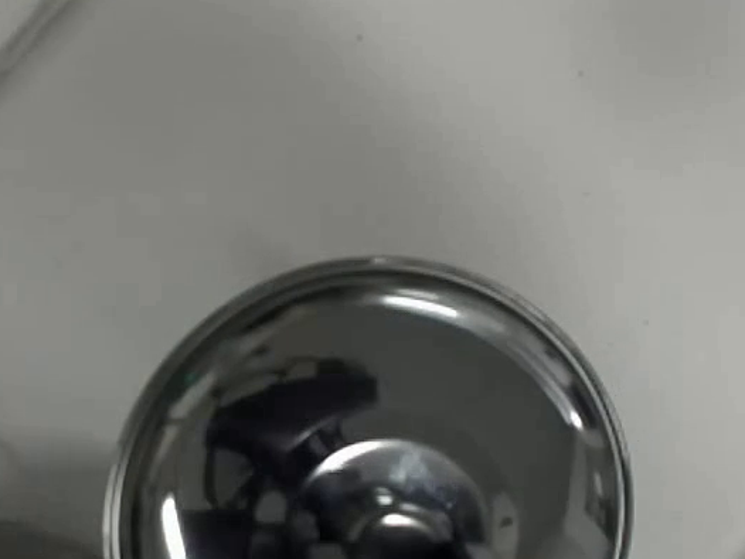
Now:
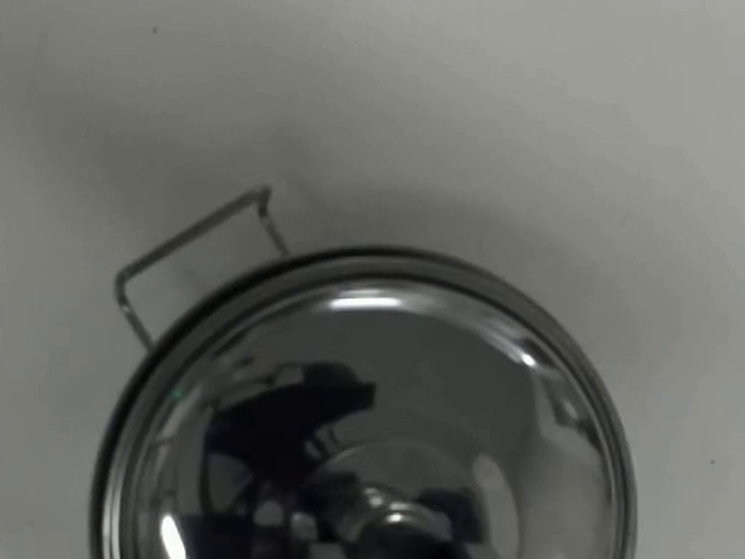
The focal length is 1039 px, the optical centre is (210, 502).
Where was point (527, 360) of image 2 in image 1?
moved
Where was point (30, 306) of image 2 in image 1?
out of view
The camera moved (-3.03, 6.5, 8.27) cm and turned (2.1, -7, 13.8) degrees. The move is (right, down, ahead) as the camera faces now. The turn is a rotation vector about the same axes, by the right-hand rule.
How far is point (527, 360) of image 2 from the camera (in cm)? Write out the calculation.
In image 1: it moved, so can't triangulate
Depth by eye: about 18.6 cm
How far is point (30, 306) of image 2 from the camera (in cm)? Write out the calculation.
In image 1: out of view, so can't triangulate
Depth by eye: about 21.6 cm
